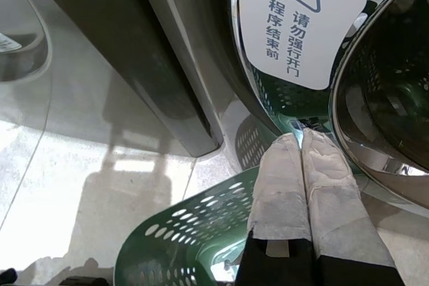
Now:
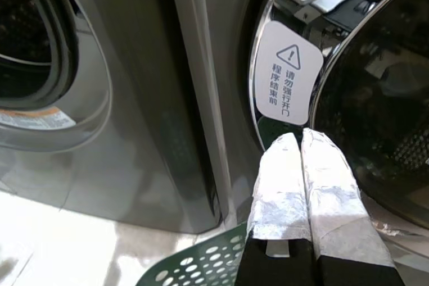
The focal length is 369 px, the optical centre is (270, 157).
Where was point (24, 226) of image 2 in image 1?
[6, 151]
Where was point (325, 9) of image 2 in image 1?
out of view
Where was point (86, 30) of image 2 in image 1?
out of view
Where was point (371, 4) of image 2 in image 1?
out of view
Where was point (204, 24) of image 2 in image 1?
out of view
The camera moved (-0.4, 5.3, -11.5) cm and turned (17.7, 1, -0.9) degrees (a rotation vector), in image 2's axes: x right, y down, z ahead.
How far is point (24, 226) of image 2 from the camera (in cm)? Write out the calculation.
Match in image 1: (6, 151)
Lens distortion: small
Corrected for the turn = (6, 151) rotated by (-17.7, -1, 0.9) degrees = (-16, 264)
Parallax in x = -16 - 24 = -40 px
Pixels from centre = -16 - 270 = -286 px
Depth = (focal length * move right - pixels from centre * move ahead) / parallax = (369 * (-0.4) - (-286) * (-11.5)) / (-40) = (-147.6 - 3289) / (-40) = -3436.6 / (-40) = 85.9 cm
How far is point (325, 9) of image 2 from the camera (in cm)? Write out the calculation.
Match in image 1: out of view, so can't triangulate
Depth ~ 24.2 cm
